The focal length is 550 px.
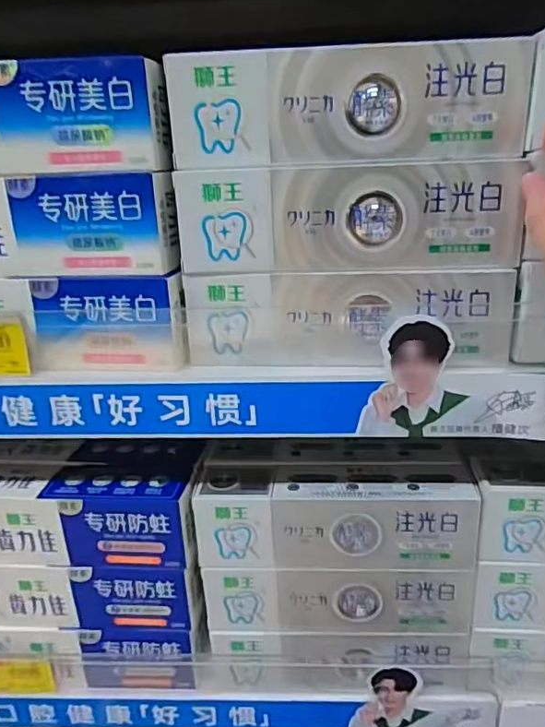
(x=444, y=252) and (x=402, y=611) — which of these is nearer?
(x=444, y=252)

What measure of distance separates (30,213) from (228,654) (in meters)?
0.327

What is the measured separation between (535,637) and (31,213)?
0.427m

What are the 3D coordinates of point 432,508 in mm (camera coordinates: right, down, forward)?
(103, 93, 351)

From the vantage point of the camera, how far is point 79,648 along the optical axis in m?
0.417

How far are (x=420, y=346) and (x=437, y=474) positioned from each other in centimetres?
11.9

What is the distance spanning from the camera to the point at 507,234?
290mm

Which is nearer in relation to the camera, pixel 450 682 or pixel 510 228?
pixel 510 228

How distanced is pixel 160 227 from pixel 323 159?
0.318 ft

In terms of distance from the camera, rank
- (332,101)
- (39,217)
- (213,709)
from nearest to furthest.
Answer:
1. (332,101)
2. (39,217)
3. (213,709)

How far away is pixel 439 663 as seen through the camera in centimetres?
39.3

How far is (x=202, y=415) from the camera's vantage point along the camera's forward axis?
329 millimetres

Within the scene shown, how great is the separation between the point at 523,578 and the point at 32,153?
397 millimetres

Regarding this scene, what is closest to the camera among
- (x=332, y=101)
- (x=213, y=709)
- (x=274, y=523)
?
(x=332, y=101)

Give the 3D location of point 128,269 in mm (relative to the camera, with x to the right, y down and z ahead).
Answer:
(-82, -53, 316)

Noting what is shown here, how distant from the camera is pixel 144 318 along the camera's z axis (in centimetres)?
32.0

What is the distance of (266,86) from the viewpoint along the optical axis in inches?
11.17

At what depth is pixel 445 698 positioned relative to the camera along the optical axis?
0.401 meters

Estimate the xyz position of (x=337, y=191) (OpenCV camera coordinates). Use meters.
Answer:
(0.035, -0.092, 0.293)

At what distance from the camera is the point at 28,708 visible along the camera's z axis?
0.434 metres

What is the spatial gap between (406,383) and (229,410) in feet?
0.341

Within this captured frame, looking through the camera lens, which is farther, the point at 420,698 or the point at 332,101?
the point at 420,698

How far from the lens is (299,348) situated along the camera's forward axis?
32.2cm
